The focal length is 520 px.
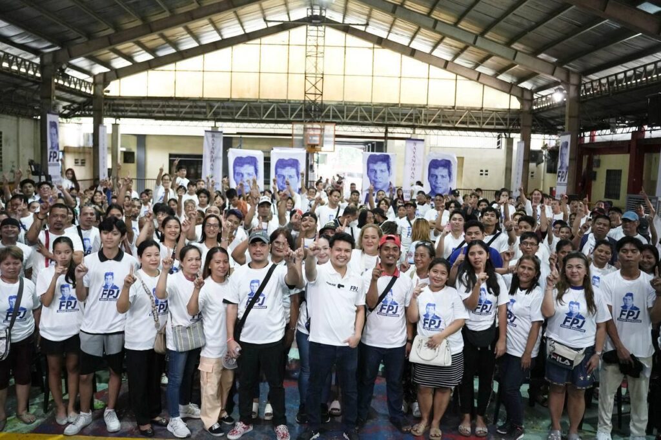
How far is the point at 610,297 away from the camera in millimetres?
4566

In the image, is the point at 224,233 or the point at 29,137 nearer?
the point at 224,233

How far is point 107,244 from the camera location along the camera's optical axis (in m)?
4.43

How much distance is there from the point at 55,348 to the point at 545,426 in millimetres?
4410

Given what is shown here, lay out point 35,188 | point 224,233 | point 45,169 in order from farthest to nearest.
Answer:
point 45,169
point 35,188
point 224,233

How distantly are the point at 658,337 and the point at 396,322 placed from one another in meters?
2.56

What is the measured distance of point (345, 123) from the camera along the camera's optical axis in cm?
2194

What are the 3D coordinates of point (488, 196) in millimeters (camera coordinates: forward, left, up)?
(25312, -7619, 1137)

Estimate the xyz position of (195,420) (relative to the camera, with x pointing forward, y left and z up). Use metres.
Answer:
(4.72, 1.21, -1.80)

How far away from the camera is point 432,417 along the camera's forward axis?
15.6 ft

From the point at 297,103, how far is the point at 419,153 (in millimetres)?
8094

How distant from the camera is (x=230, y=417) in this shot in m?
4.66

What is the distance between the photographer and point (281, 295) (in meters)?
4.40

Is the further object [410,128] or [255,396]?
[410,128]

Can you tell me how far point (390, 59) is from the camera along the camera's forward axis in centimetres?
2262

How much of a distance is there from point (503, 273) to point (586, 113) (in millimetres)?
17498

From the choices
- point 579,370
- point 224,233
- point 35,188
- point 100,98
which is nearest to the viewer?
point 579,370

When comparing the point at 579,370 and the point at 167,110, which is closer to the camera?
the point at 579,370

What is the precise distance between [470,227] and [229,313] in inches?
102

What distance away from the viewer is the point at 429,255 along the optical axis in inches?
186

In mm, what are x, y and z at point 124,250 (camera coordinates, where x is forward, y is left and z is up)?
(5680, 2234, -325)

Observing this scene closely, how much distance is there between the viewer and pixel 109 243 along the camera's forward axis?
4418 mm

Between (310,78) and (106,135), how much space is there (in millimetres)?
9510
